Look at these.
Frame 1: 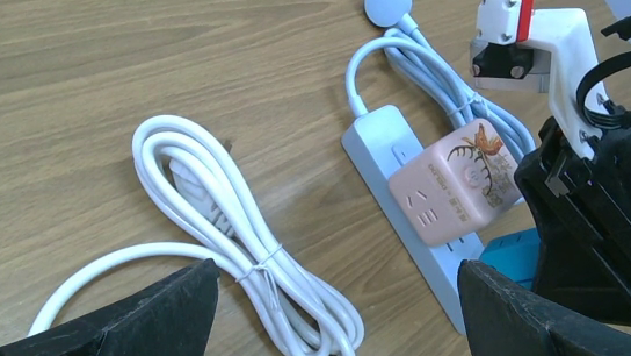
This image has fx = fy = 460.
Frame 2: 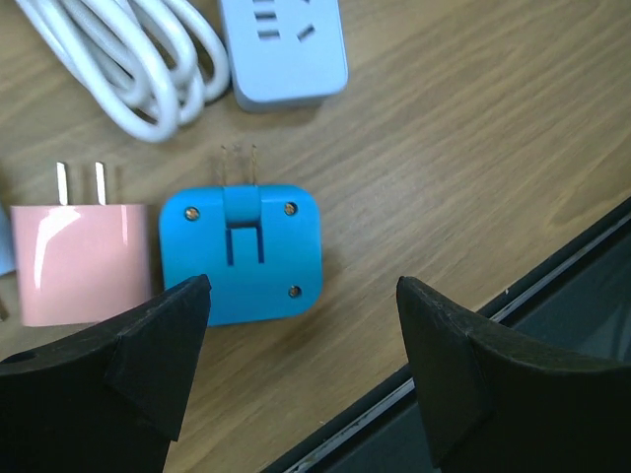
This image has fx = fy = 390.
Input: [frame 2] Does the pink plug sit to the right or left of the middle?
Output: Left.
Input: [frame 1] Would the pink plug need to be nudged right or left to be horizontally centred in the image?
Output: Left.
